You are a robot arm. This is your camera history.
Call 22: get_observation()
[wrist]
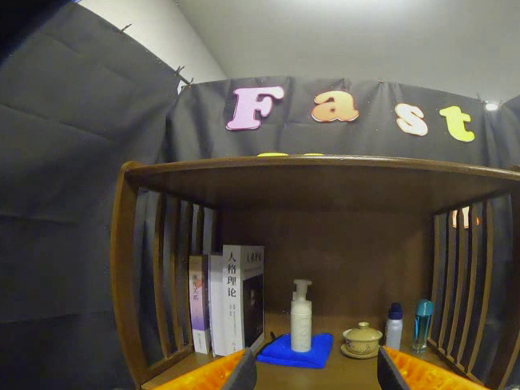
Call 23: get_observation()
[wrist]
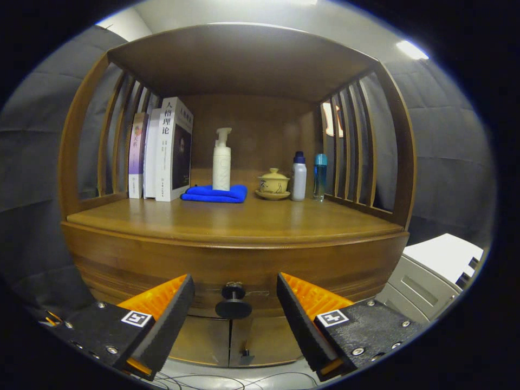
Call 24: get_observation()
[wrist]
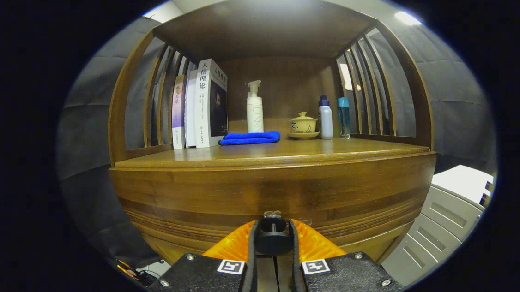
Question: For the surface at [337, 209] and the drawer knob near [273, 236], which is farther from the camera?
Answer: surface at [337, 209]

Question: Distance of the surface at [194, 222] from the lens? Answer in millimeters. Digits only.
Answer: 145

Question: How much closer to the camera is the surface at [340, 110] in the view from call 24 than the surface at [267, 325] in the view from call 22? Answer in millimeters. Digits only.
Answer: 169

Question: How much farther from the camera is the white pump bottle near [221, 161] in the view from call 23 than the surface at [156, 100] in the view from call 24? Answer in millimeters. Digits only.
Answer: 114

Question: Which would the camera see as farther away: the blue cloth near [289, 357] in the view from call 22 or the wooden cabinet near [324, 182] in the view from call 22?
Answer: blue cloth

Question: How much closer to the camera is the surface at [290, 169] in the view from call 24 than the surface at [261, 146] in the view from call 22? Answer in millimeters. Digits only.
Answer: 1002

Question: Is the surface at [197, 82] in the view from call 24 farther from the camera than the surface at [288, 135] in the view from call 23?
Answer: no

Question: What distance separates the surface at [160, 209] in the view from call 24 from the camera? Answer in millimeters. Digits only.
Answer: 149

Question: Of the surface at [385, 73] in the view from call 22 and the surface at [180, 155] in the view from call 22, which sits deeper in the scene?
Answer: surface at [385, 73] in the view from call 22

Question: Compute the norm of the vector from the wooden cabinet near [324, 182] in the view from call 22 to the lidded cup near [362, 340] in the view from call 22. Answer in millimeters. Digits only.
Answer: 348

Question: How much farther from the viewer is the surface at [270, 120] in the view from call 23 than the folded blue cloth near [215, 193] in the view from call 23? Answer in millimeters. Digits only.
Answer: 137

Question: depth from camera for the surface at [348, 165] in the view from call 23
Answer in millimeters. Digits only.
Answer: 394

